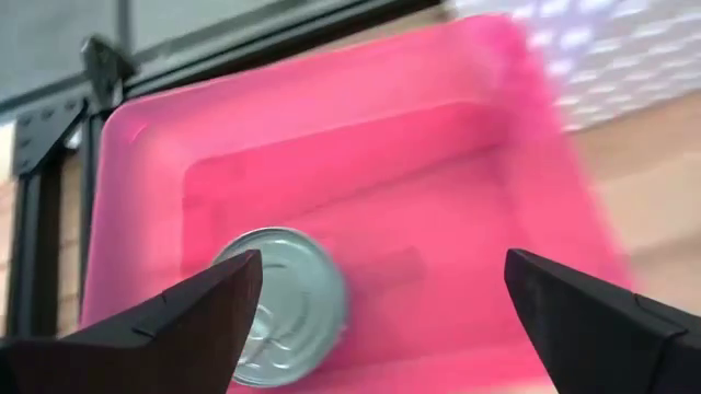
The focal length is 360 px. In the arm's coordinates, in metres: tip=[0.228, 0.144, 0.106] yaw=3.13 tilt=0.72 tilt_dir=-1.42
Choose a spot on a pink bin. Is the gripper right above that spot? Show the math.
Pink bin: at (460, 142)
Where the gripper would land: (398, 298)
Gap right in the picture ≈ 0.048 m
Gap up in the picture ≈ 0.105 m
Picture right, in the arm's axes = (cos(yaw), sin(yaw)) = (cos(3.13), sin(3.13)) = (-1.000, 0.012)
Picture up, in the arm's axes = (-sin(yaw), cos(yaw)) = (-0.012, -1.000)
Move = gap right × picture right + gap up × picture up = 0.048 × (-1.000, 0.012) + 0.105 × (-0.012, -1.000) = (-0.049, -0.104) m
Target = tip + move = (0.228, 0.144) + (-0.049, -0.104) = (0.179, 0.040) m
Length of the move = √((-0.049)² + (-0.104)²) = 0.115 m
Lined up (within 0.02 m)? 0.115 ≥ 0.02, so no
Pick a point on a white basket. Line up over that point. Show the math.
White basket: at (613, 44)
Where the gripper would land: (398, 298)
Gap right in the picture ≈ 0.101 m
Gap up in the picture ≈ 0.096 m
Picture right, in the arm's axes = (cos(yaw), sin(yaw)) = (cos(3.13), sin(3.13)) = (-1.000, 0.012)
Picture up, in the arm's axes = (-sin(yaw), cos(yaw)) = (-0.012, -1.000)
Move = gap right × picture right + gap up × picture up = 0.101 × (-1.000, 0.012) + 0.096 × (-0.012, -1.000) = (-0.102, -0.095) m
Target = tip + move = (0.228, 0.144) + (-0.102, -0.095) = (0.126, 0.049) m
Length of the move = √((-0.102)² + (-0.095)²) = 0.139 m
Lined up before moving (within 0.02 m)? 0.139 ≥ 0.02, so no
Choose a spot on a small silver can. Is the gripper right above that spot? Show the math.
Small silver can: at (283, 306)
Where the gripper would land: (398, 298)
Gap right in the picture ≈ -0.062 m
Gap up in the picture ≈ -0.007 m
Picture right, in the arm's axes = (cos(yaw), sin(yaw)) = (cos(3.13), sin(3.13)) = (-1.000, 0.012)
Picture up, in the arm's axes = (-sin(yaw), cos(yaw)) = (-0.012, -1.000)
Move = gap right × picture right + gap up × picture up = -0.062 × (-1.000, 0.012) + (-0.007) × (-0.012, -1.000) = (0.062, 0.006) m
Target = tip + move = (0.228, 0.144) + (0.062, 0.006) = (0.290, 0.150) m
Length of the move = √(0.062² + 0.006²) = 0.062 m
Lined up (within 0.02 m)? 0.062 ≥ 0.02, so no
